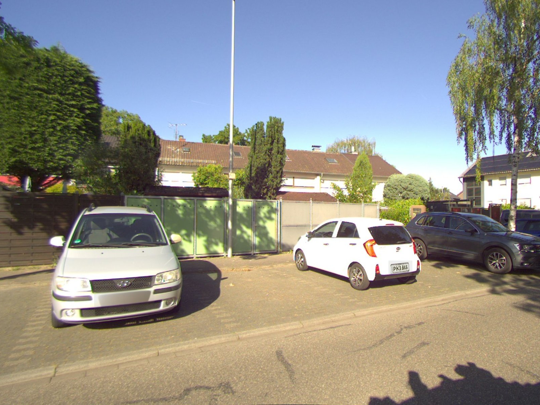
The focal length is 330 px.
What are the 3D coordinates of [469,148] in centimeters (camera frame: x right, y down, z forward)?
(719, -188, 1151)

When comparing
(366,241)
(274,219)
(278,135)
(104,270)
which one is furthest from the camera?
(278,135)

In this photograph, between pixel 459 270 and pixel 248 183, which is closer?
pixel 459 270

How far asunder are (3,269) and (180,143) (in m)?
26.3

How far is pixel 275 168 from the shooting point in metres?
12.9

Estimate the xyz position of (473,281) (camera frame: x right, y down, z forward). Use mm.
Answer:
(5124, 1908, 8043)

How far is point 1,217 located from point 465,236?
12.6 metres

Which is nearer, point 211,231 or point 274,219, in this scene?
point 211,231

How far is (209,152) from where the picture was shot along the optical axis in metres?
32.9

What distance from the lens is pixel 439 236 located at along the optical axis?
1043cm

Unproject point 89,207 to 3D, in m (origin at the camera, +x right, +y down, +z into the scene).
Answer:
(-4.95, 0.13, 9.51)

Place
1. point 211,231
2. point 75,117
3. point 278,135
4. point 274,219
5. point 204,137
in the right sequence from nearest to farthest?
point 211,231 < point 274,219 < point 278,135 < point 75,117 < point 204,137

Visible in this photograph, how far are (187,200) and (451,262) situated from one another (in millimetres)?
9309

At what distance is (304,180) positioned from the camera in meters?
33.0

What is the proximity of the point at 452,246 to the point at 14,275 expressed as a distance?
12061mm

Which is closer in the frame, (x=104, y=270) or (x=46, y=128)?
(x=104, y=270)

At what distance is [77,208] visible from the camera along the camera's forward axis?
30.7 feet

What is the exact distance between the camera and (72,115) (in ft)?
48.9

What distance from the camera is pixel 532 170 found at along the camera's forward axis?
3527cm

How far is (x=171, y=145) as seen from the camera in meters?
32.9

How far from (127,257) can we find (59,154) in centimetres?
1157

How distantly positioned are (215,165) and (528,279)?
2539 centimetres

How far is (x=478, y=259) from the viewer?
30.6ft
